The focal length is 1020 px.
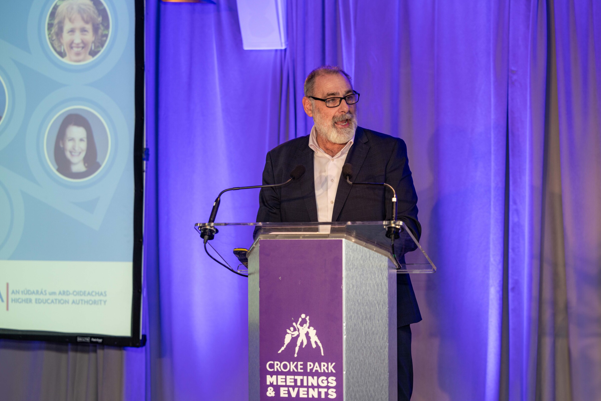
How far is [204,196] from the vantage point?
252 inches

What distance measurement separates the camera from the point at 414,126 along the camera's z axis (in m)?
5.87

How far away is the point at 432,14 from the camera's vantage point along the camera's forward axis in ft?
19.3

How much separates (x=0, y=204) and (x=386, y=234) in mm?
4430

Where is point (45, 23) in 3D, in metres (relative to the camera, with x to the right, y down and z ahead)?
(-1.66, -1.15, 6.63)

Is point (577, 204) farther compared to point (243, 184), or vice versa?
point (243, 184)

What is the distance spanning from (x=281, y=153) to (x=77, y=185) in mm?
2058

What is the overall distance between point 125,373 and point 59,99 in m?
1.80

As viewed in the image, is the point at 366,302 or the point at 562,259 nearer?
the point at 366,302

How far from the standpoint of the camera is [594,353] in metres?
5.16

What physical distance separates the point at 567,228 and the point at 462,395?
107 centimetres

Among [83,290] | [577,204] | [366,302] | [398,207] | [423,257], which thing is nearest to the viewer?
[366,302]

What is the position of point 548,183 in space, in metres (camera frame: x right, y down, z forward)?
(1.34, -0.09, 5.50)

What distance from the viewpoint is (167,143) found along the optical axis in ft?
21.5

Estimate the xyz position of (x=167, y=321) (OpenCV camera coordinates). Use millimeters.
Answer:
(-833, 758, 6401)

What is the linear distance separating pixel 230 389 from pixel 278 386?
3481 mm

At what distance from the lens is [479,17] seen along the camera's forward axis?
5651 mm

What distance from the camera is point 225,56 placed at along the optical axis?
6461 mm

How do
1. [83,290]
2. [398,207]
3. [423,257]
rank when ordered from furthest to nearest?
[83,290] > [398,207] > [423,257]

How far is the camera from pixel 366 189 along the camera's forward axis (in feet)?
14.0

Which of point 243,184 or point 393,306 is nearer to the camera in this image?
point 393,306

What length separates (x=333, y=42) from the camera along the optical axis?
6101mm

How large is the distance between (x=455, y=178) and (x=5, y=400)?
3256 millimetres
